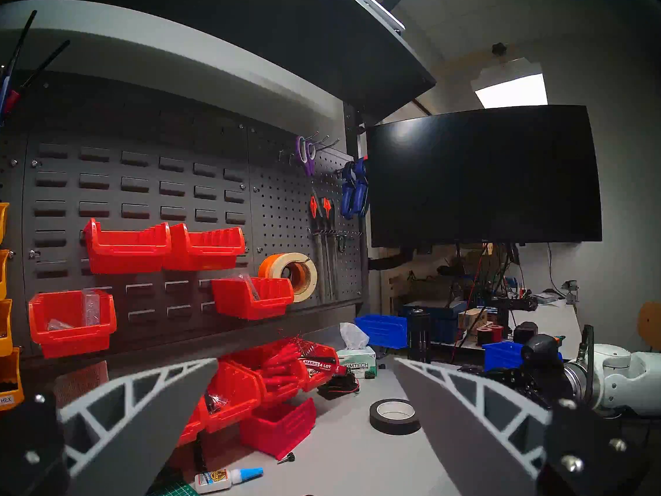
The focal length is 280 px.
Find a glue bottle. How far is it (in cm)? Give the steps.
Pixel: (215, 480)
Edge pixels: (192, 485), (263, 471)
Apparent size = √((263 - 192)² + (485 - 471)²) = 72 px
Actual size ≈ 11.3 cm
Depth = focal length × actual size / apparent size = 280 × 11.3 / 72 = 43.9 cm
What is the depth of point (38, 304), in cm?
30.6
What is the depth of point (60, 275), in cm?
41.8
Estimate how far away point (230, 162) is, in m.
0.646
